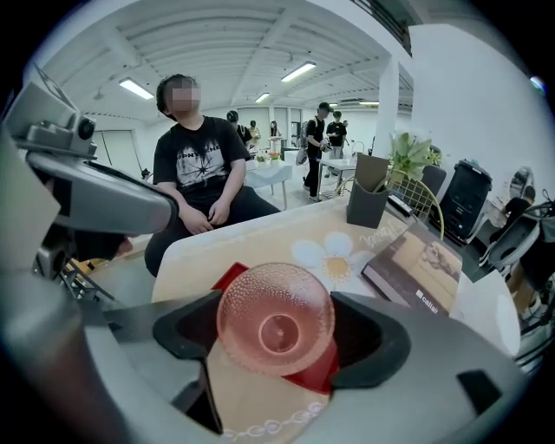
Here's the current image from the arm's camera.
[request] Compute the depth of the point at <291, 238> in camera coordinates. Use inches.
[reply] 11.1 inches
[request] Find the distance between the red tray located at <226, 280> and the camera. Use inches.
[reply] 7.6 inches
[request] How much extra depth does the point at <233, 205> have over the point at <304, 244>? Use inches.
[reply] 12.8 inches
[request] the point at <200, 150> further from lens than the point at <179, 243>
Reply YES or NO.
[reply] YES
